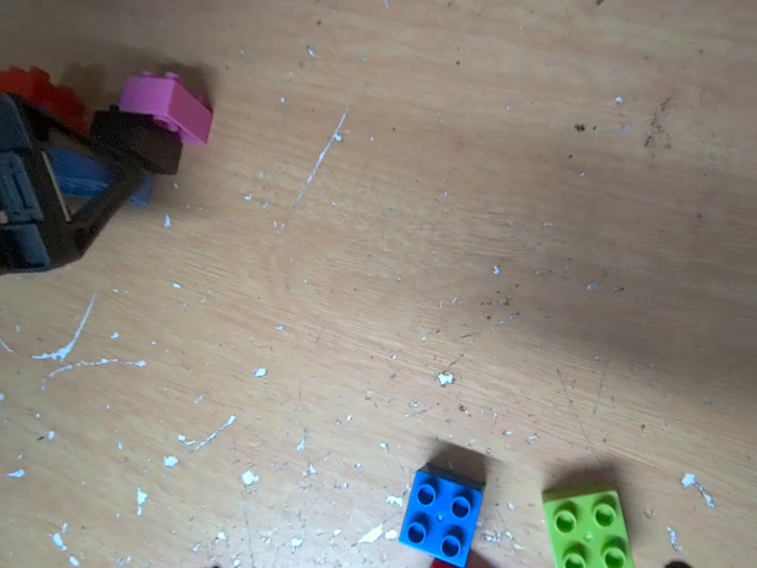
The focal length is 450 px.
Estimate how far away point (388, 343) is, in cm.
23.8
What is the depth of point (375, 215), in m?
0.247
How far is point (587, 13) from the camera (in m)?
0.237
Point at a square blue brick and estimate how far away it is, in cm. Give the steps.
Pixel: (442, 515)
Endpoints: (407, 507), (475, 524)
Size in the image = √((475 − 407)² + (524 − 507)²) = 70 px
True size ≈ 3.1 cm
Distance from the camera = focal length × true size ÷ size in the image = 450 × 3.1 ÷ 70 = 19.9 cm
